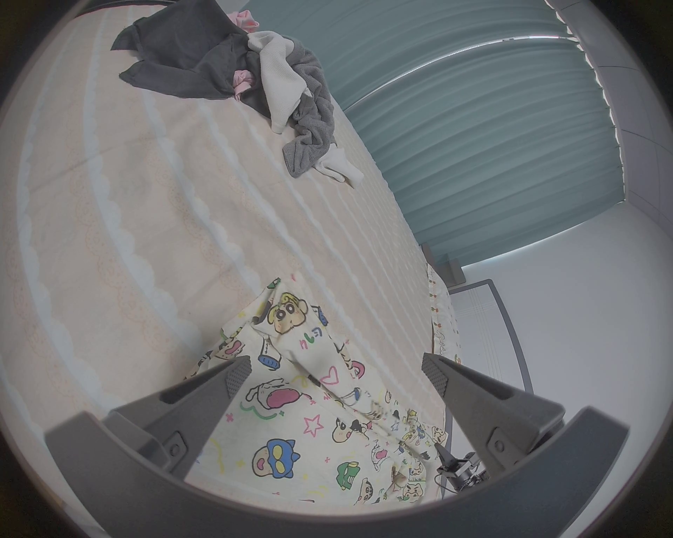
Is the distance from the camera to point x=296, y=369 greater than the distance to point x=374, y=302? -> no
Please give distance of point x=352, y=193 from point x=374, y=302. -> 11.8 inches
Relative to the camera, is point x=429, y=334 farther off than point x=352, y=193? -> yes
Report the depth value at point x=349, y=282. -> 12.2 inches
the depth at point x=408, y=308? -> 22.1 inches
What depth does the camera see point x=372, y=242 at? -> 18.3 inches
